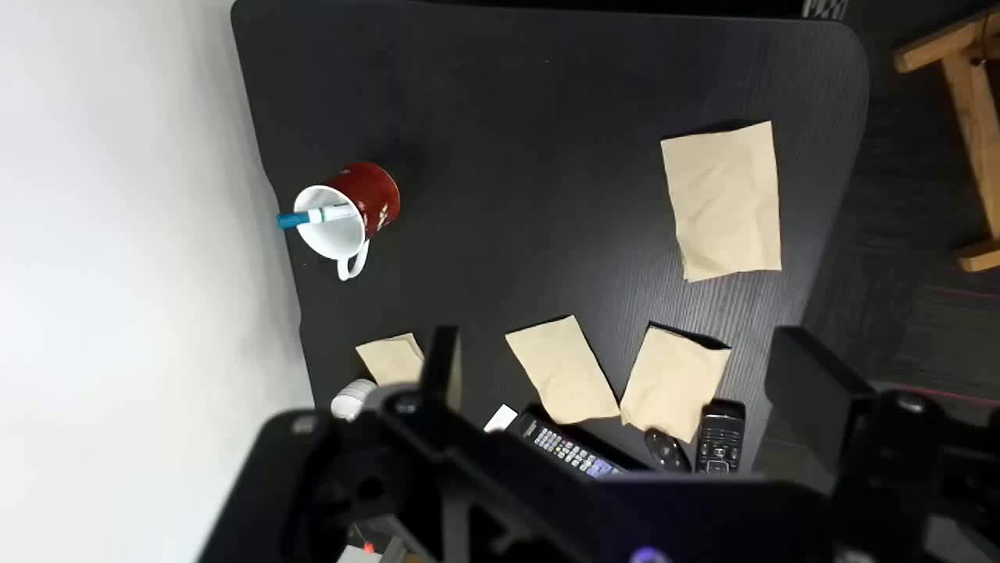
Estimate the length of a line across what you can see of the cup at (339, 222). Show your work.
True size ≈ 12.9 cm
Opposite edges: (312, 249), (389, 175)
Size in the image = sqrt((389 - 312)^2 + (249 - 175)^2) = 107 px
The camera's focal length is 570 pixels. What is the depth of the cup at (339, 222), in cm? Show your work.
Depth = focal length * true size / size in the image = 570 * 12.9 / 107 = 68.7 cm
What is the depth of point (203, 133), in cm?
79.4
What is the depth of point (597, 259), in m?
0.693
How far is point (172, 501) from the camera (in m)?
0.821
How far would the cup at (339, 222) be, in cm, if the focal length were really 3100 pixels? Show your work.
Depth = focal length * true size / size in the image = 3100 * 12.9 / 107 = 373.7 cm
